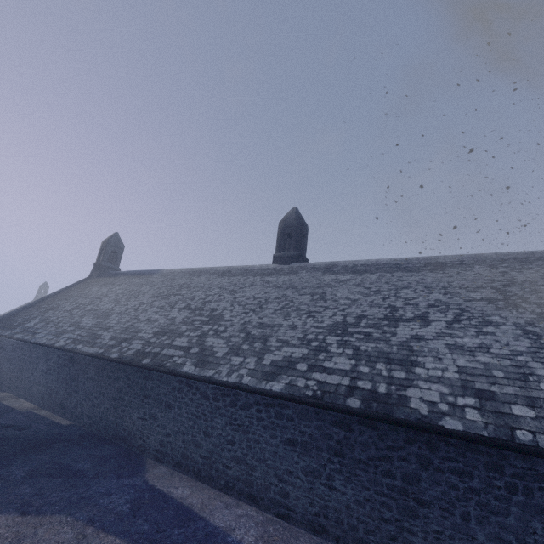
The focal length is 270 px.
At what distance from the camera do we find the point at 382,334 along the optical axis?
8773 mm

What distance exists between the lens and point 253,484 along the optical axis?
7.35 metres

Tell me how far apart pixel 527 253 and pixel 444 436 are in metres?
9.68

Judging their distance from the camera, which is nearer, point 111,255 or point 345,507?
point 345,507

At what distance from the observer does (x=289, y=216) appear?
58.3ft

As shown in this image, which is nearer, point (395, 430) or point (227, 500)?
point (395, 430)

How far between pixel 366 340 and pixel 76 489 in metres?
8.92

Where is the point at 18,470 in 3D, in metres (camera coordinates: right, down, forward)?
(-7.02, 5.49, 7.53)

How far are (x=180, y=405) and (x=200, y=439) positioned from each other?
1.35 metres

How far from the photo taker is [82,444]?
9.70 metres

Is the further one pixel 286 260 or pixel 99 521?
pixel 286 260

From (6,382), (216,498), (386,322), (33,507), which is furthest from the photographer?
(6,382)

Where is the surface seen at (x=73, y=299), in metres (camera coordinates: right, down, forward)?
(-14.79, 2.06, 20.27)

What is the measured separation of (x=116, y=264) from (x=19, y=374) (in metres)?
13.0

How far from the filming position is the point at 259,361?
8992 millimetres

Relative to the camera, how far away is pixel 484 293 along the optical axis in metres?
9.51

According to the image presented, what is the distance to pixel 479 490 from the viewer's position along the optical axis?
17.4ft

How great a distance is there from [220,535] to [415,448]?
184 inches

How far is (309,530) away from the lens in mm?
6430

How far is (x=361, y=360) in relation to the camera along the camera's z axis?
26.0 ft

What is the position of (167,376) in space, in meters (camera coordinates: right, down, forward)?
(-3.84, 3.81, 9.96)

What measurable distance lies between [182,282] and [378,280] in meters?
12.4

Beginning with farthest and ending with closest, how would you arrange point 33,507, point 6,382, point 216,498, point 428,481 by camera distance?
point 6,382
point 216,498
point 33,507
point 428,481
